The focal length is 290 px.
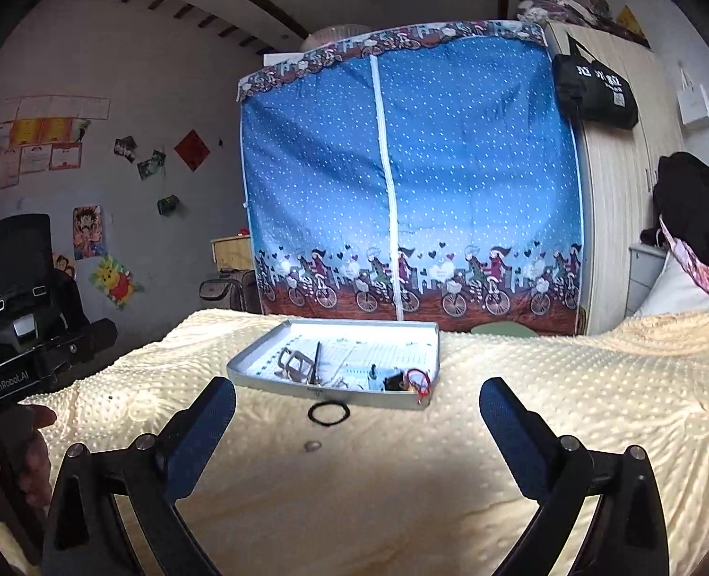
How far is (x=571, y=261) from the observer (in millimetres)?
920

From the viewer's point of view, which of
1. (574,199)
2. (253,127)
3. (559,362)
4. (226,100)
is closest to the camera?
(559,362)

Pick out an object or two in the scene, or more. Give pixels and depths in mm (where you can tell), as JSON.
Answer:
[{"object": "red cord", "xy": [420, 378]}, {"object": "dark stick", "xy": [316, 355]}, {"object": "small silver ring", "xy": [311, 446]}, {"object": "black hair tie", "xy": [328, 412]}, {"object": "shallow silver tray", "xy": [254, 361], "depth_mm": 542}]

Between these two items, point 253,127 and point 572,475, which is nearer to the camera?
point 572,475

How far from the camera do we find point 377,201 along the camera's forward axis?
3.705 ft

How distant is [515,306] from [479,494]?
3.131 feet

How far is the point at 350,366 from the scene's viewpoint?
507mm

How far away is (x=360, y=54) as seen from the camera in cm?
100.9

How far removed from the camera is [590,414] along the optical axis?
0.244 metres

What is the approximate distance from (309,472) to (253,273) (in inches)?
56.69

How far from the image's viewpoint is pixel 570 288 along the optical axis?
947mm

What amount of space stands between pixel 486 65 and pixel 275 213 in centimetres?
117.2

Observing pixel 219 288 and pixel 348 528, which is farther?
pixel 219 288

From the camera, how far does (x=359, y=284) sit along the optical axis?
1225 millimetres

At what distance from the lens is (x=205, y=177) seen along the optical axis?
96.08 inches

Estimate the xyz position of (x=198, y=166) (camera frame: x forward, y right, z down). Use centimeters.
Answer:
(235.1, -150.4, -118.9)

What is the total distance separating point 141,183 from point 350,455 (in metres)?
2.525

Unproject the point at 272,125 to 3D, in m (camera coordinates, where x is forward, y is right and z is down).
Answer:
(1.254, -0.411, -0.815)
